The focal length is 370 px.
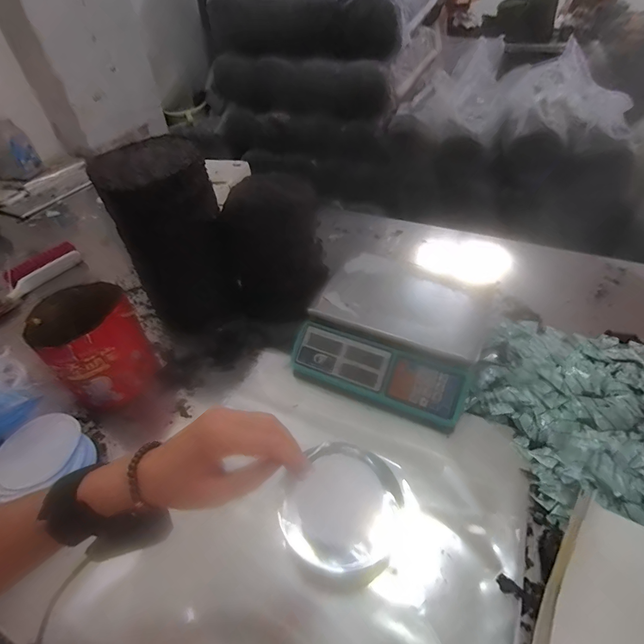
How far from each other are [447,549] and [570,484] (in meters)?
0.209

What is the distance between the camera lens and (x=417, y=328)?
688mm

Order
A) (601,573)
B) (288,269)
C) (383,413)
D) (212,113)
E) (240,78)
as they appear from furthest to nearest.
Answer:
(212,113) > (240,78) > (288,269) > (383,413) > (601,573)

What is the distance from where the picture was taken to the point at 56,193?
131.6 centimetres

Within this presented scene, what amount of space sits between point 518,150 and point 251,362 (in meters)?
1.253

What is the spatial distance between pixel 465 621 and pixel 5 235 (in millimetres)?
1543

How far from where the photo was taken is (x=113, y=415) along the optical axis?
69.1cm

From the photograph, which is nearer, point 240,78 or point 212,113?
point 240,78

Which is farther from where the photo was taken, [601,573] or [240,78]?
[240,78]

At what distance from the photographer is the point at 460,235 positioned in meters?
1.072

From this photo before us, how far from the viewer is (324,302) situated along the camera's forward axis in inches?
28.58

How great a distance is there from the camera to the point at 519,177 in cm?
138.8

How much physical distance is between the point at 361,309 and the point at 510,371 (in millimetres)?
299

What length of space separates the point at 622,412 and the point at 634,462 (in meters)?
0.082

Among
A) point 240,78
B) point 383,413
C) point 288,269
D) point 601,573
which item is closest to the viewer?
point 601,573

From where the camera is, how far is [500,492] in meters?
0.559

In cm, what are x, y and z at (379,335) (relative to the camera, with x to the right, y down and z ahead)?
(10.8, 2.6, 69.3)

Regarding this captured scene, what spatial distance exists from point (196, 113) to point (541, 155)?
1.484 metres

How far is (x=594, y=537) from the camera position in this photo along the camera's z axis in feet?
1.638

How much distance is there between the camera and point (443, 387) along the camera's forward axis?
627mm

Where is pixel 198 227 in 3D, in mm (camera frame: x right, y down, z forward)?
(-245, -187, 737)

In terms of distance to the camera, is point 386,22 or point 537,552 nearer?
point 537,552

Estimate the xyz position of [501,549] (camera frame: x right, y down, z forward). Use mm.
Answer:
(248, 314, 511)
